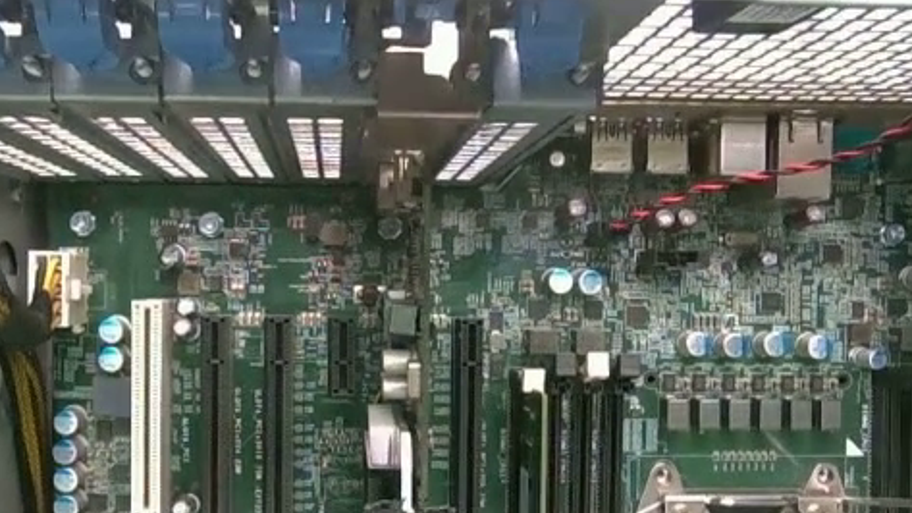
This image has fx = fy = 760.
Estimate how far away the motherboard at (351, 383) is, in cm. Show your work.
Physical size ≈ 27.7 cm
Endpoints: (54, 371), (879, 406)
Size in pixels = √((879 - 54)² + (406 - 371)²) = 826 px
Depth = focal length · physical size / size in pixels = 760 · 27.7 / 826 = 25.5 cm
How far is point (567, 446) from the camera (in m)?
0.250
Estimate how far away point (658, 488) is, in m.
0.253
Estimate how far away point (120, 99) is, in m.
0.141
